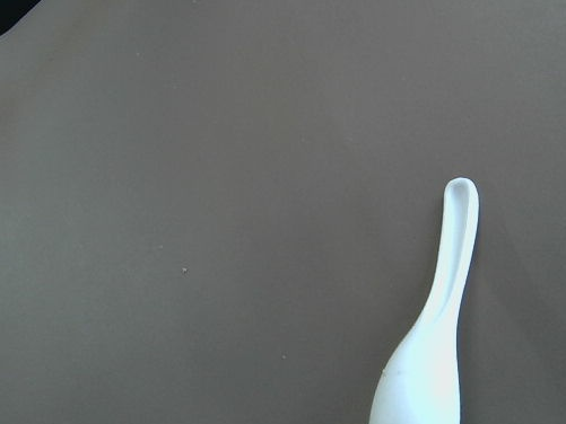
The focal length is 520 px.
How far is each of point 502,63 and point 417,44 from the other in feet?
0.17

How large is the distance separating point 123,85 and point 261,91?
14.6 centimetres

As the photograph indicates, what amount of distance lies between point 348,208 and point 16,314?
0.996 ft

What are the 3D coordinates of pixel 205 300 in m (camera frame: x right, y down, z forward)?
(-0.049, 0.056, 0.338)

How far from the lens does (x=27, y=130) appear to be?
19.65 inches

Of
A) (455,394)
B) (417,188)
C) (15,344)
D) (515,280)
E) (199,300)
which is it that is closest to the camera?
(455,394)

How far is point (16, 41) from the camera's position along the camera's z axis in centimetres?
55.4

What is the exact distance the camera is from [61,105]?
0.48 metres

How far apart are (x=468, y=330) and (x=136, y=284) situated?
229 millimetres

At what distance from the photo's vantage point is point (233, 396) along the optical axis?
1.017ft

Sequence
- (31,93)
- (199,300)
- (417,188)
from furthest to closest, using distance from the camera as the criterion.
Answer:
1. (31,93)
2. (199,300)
3. (417,188)

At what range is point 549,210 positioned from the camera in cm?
24.1

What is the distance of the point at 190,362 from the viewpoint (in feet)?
1.09

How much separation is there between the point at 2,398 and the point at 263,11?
0.36m

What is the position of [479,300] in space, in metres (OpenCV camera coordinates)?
(0.095, 0.043, 0.249)

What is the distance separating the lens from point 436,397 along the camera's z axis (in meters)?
0.19

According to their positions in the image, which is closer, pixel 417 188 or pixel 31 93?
pixel 417 188

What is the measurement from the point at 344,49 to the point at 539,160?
0.14 metres

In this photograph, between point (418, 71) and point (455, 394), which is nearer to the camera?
point (455, 394)

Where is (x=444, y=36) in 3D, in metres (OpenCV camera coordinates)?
(0.092, -0.100, 0.291)

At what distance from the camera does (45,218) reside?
0.45 m

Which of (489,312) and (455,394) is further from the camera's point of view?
(489,312)

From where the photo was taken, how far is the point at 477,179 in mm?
263
